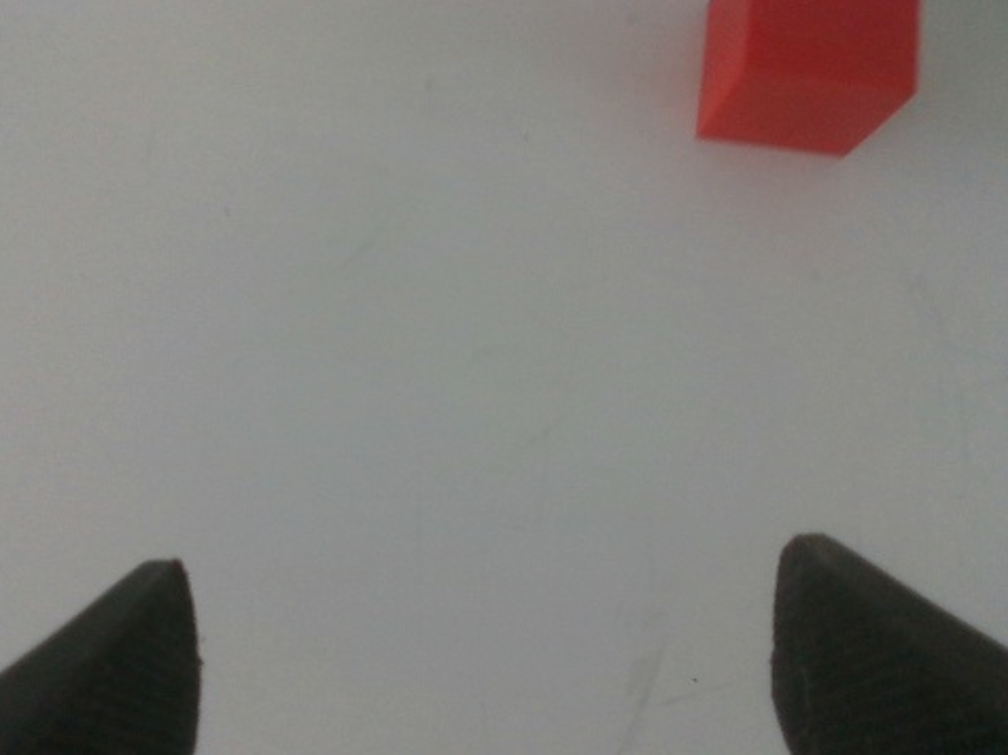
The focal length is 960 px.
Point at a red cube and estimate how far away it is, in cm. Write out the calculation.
Pixel: (811, 68)
Opposite edges: (703, 74), (917, 74)
Apparent size = 917 - 703 = 214 px
Actual size ≈ 6.4 cm
Distance from the camera = focal length * actual size / apparent size = 960 * 6.4 / 214 = 28.7 cm
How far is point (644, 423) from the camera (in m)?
0.30
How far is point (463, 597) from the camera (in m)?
0.30
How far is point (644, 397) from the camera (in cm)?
30.6
